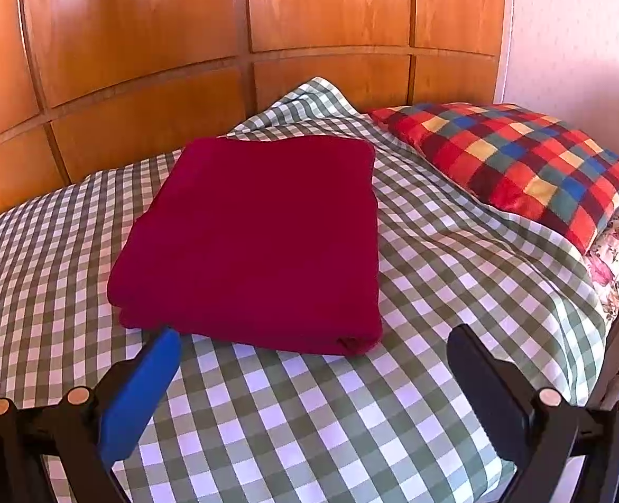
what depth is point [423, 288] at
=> 27.6 centimeters
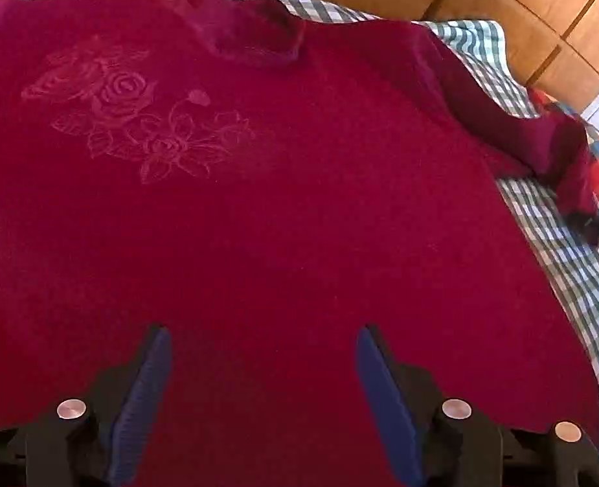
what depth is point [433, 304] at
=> 21.2 centimeters
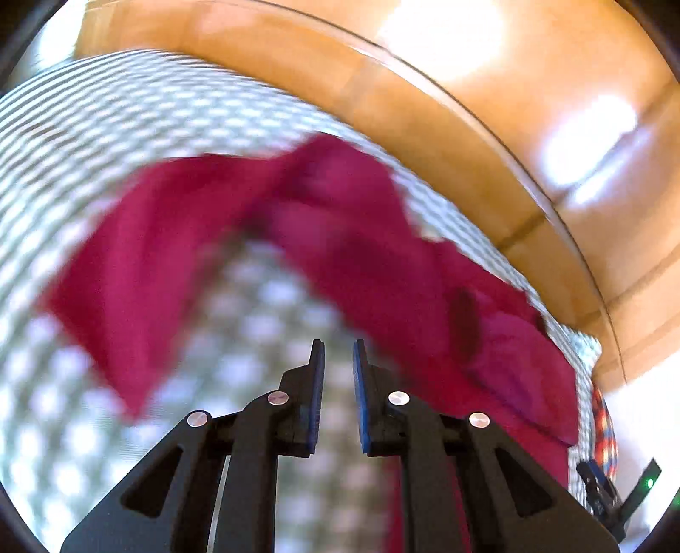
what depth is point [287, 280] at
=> 15.7 centimeters
